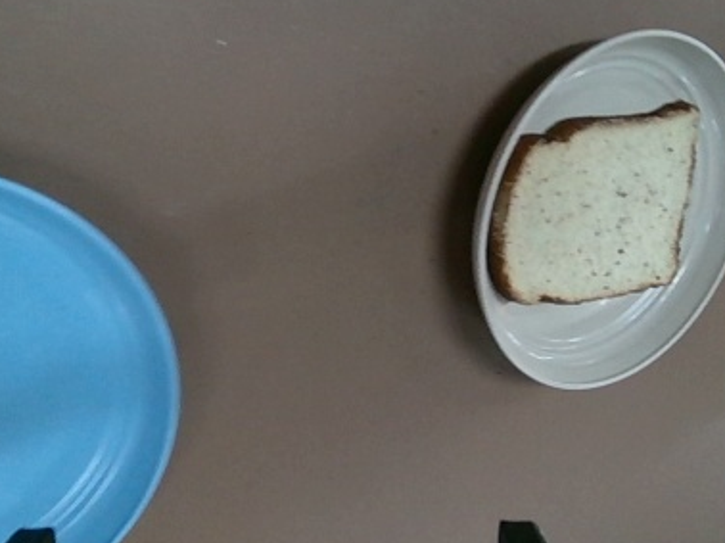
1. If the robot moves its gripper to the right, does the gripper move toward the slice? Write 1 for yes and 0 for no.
1
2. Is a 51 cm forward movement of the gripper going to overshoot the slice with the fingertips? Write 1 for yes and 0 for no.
1
